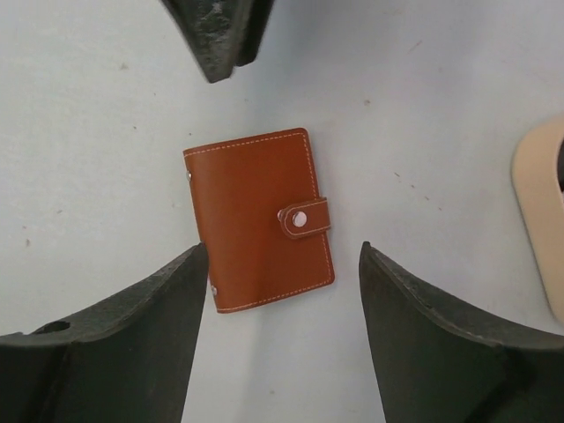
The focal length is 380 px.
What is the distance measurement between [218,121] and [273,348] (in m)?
0.158

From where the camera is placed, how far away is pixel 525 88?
1.002 ft

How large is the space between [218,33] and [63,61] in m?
0.119

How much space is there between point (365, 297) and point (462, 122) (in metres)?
0.216

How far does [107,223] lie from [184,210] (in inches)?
1.81

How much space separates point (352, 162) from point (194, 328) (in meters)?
0.180

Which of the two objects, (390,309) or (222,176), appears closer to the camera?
(390,309)

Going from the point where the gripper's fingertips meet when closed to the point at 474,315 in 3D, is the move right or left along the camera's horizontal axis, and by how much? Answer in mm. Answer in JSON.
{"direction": "right", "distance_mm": 43}

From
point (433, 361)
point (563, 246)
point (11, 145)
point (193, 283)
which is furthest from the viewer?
point (563, 246)

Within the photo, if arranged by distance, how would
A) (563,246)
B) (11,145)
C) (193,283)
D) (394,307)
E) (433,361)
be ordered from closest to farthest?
(433,361) → (394,307) → (193,283) → (11,145) → (563,246)

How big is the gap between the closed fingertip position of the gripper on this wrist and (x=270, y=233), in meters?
0.088

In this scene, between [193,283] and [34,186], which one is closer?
[193,283]

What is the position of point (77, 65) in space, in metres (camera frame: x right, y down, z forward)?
(-0.120, -0.085, 0.222)

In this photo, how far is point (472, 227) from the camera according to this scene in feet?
0.983

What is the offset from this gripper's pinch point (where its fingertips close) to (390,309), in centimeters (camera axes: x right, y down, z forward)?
(2.9, 1.0, -4.7)

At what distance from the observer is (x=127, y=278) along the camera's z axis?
0.773 feet

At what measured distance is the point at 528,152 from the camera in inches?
11.31

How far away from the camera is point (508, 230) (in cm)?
30.9

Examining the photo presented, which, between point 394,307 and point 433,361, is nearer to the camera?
point 433,361

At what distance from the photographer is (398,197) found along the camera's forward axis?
0.920 feet

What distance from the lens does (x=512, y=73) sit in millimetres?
301

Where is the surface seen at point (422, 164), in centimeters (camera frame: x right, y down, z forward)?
(10.6, -3.5, 28.4)

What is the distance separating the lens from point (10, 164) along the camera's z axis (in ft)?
0.709

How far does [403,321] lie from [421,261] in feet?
0.694

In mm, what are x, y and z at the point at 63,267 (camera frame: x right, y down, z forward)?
(-130, 33, 226)

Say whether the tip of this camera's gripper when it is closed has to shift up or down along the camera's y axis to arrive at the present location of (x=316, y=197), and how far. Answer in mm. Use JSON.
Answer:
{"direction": "up", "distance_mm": 26}

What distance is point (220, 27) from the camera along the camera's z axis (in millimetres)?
156
